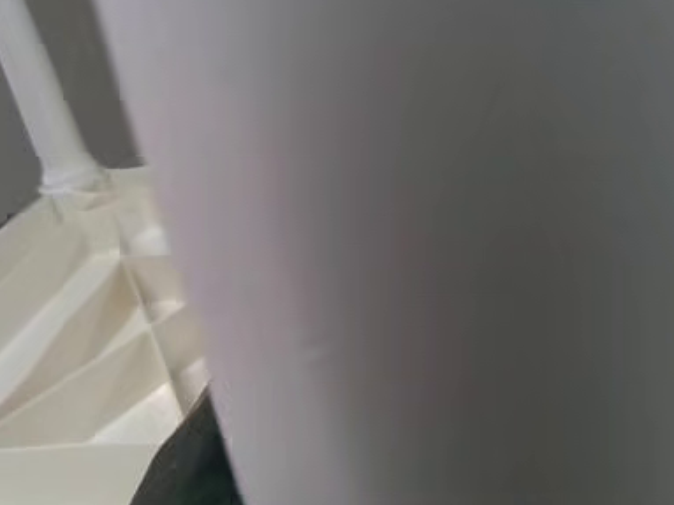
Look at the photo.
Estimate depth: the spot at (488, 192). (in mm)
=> 48
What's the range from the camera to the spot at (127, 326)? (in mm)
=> 393
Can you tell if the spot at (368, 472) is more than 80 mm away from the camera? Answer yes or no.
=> No
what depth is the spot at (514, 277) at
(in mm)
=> 50
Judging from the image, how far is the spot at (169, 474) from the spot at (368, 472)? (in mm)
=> 22
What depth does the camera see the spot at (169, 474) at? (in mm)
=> 70
